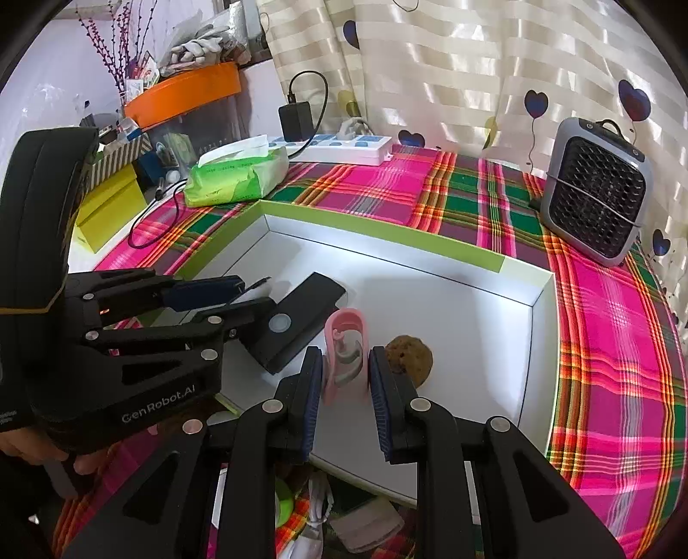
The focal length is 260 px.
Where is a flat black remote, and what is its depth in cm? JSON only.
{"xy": [297, 326], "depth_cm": 14.2}
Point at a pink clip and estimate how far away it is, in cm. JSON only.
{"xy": [346, 352], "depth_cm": 12.7}
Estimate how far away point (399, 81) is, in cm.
30.4
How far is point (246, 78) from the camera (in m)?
0.411
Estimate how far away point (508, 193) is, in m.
0.275
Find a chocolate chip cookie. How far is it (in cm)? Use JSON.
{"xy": [410, 354], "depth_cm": 12.4}
